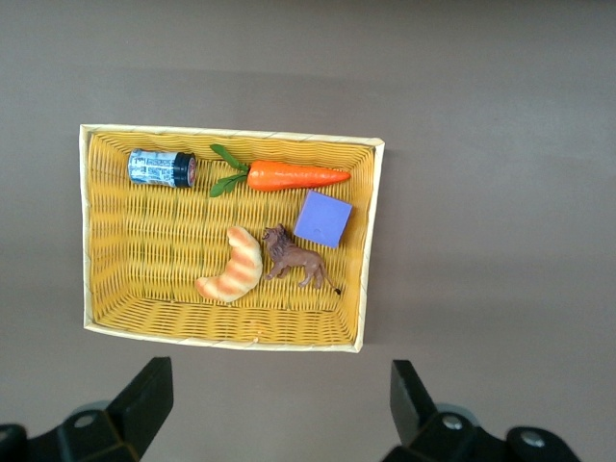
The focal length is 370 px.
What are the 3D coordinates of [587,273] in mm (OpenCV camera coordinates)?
(428, 64, 570)

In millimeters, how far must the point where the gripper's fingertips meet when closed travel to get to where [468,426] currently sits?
83

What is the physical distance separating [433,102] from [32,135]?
0.584 metres

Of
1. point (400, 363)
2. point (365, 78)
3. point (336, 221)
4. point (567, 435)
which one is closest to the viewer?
point (400, 363)

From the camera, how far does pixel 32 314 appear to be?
1.892 ft

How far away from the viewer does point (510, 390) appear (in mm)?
597

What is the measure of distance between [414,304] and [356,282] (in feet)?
0.405

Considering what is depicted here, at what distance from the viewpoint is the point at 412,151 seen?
1.780 ft

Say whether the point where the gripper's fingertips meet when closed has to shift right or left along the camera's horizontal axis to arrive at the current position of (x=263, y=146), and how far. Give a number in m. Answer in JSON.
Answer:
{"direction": "left", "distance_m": 0.052}

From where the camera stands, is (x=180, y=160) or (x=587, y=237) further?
(x=587, y=237)

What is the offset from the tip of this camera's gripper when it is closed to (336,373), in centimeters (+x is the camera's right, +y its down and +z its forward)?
(5.2, 16.6, 42.8)

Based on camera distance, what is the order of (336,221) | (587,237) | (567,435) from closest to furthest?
(336,221), (587,237), (567,435)

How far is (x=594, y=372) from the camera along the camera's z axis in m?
0.593

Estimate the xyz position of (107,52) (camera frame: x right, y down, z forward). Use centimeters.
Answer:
(-28.7, -25.5, 52.2)

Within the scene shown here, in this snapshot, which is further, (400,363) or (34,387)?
(34,387)

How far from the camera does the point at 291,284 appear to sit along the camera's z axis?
560 mm

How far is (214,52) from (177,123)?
4.44 inches

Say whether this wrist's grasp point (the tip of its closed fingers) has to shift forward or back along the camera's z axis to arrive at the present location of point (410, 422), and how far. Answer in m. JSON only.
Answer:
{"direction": "back", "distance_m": 0.045}

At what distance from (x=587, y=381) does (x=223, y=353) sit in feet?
1.921

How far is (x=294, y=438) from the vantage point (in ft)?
1.996

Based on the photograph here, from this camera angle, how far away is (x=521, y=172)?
1.796 feet

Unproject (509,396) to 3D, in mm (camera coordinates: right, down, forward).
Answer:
(323, 265, 598)

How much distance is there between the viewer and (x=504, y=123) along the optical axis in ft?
1.762

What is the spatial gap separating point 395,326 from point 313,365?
0.143 meters

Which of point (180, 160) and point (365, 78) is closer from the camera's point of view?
point (180, 160)

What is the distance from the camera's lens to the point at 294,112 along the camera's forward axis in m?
0.534

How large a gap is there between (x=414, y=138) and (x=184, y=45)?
352 millimetres
